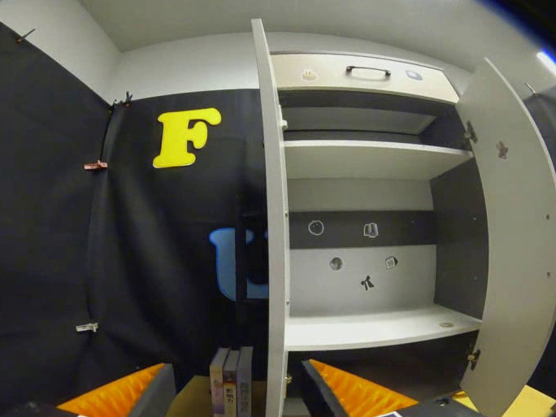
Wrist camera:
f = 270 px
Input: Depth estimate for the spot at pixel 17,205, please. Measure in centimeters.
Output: 45.5 centimeters
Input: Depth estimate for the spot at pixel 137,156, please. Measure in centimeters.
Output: 94.7 centimeters
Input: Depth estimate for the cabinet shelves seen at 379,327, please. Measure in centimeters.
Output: 52.6 centimeters
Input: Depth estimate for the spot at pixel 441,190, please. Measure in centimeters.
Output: 69.6 centimeters
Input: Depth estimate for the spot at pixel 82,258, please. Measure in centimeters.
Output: 73.3 centimeters
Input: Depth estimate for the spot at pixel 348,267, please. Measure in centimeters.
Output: 73.2 centimeters
